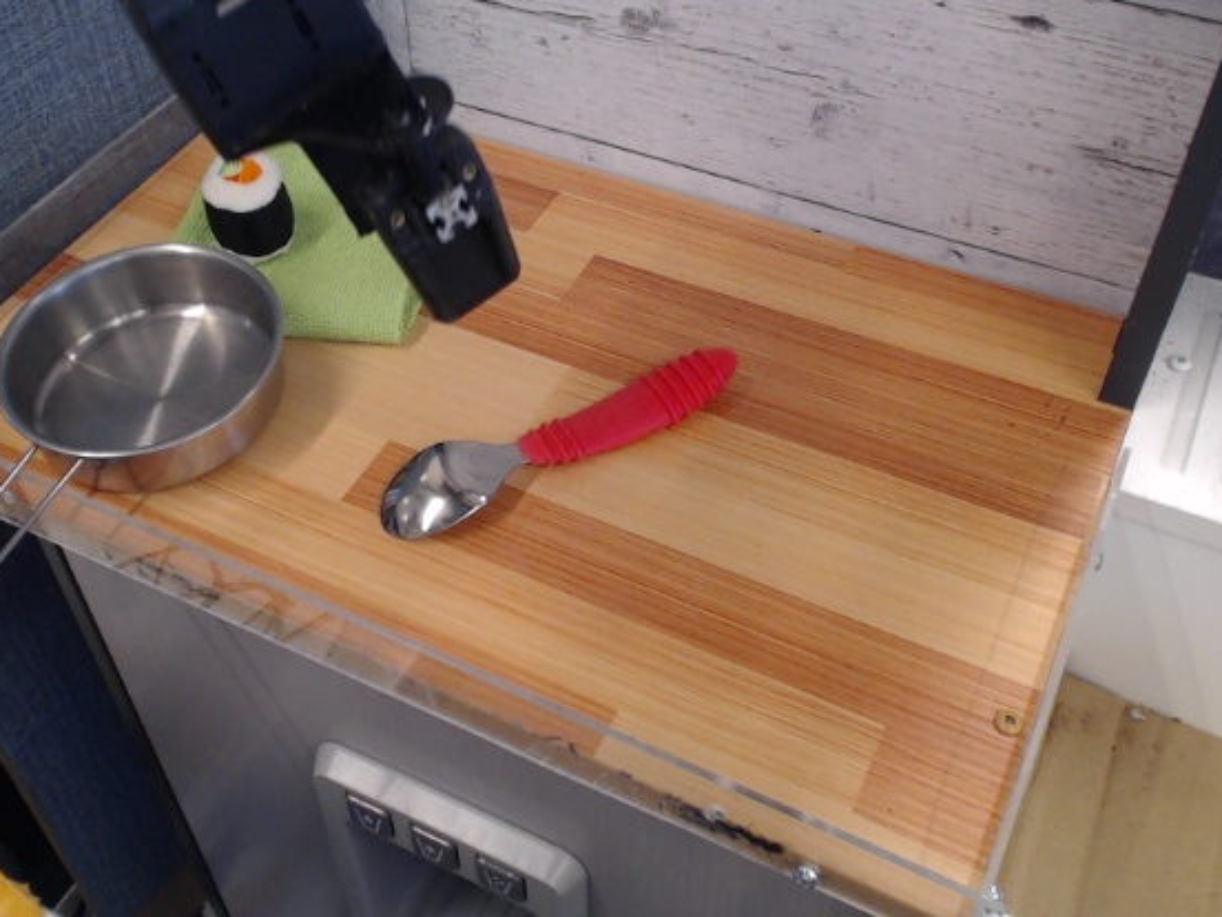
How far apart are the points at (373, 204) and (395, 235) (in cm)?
1.0
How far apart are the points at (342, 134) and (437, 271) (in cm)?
4.8
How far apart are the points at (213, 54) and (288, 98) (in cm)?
2.1
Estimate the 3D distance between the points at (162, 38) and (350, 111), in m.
0.04
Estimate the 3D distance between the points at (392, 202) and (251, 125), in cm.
3.8
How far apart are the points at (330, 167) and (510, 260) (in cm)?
6.9
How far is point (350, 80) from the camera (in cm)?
31.1
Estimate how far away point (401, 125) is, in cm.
29.1
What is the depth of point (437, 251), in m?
0.33
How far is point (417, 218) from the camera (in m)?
0.31
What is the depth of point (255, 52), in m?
0.30
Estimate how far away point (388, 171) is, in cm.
30.6
